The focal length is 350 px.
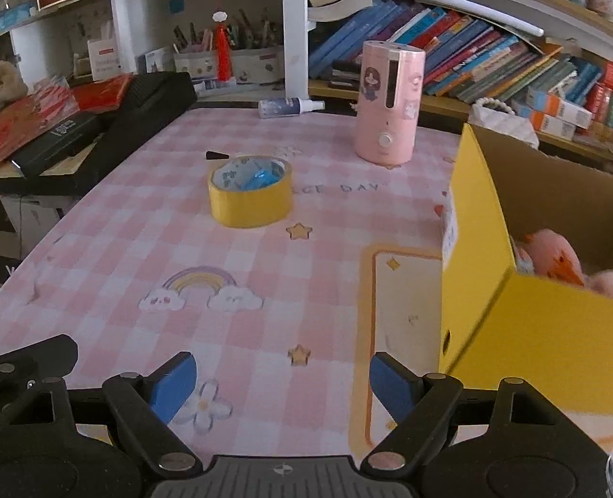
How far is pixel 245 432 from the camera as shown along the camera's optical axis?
200 mm

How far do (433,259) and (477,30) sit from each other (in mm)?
531

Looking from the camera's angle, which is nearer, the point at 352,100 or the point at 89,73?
the point at 352,100

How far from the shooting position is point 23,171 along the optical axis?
414mm

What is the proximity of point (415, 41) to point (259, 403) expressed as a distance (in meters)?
0.67

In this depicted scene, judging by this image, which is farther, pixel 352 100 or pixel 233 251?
pixel 352 100

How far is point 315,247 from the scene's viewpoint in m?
0.34

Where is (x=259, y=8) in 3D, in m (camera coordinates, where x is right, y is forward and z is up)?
(-0.103, 0.733, 0.596)

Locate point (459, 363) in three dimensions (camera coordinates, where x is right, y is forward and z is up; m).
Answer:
(0.097, 0.202, -0.070)

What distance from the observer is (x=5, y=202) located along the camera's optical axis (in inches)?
39.94

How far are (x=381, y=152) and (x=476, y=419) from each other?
424mm

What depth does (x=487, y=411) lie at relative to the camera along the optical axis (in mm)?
79

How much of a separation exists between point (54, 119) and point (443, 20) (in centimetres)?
76.3

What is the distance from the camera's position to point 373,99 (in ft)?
1.39

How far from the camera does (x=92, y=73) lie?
71.9 cm

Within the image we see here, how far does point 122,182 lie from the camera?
1.412 feet

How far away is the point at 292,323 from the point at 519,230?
278mm

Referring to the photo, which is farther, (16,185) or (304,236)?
(16,185)

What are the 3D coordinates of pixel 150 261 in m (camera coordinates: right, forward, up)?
(-0.146, 0.315, -0.011)

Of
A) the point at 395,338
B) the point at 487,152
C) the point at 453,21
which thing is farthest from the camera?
the point at 453,21

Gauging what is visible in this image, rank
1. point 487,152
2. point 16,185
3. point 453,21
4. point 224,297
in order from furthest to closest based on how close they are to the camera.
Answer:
point 453,21 → point 16,185 → point 487,152 → point 224,297

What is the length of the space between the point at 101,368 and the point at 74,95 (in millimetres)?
643

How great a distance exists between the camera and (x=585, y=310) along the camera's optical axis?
14.6 centimetres
